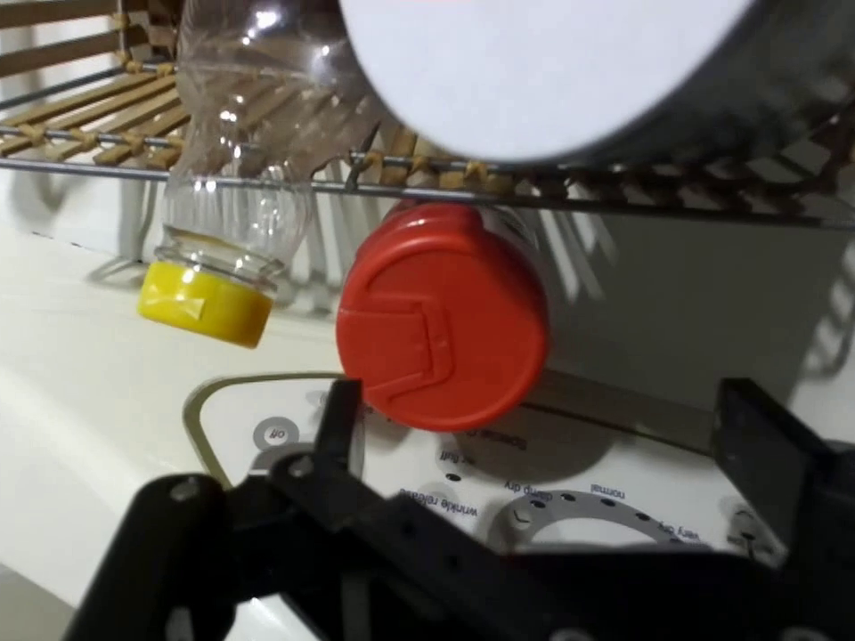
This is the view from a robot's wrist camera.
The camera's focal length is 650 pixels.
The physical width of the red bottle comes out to 2.4 inches.
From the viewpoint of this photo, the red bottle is 7.5 inches away.
